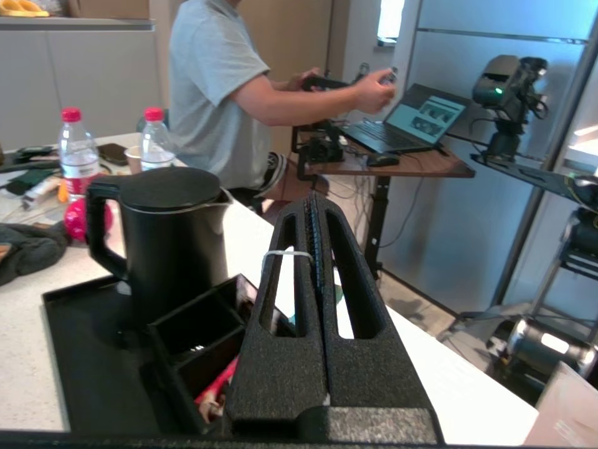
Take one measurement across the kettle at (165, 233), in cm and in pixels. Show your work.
Real span ~ 16.6 cm
Opposite edges: (131, 175), (201, 293)
Span in the image = sqrt((201 - 131)**2 + (293 - 175)**2) = 137 px
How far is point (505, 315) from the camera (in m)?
1.395
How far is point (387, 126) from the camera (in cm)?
157.2
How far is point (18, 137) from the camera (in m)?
1.936
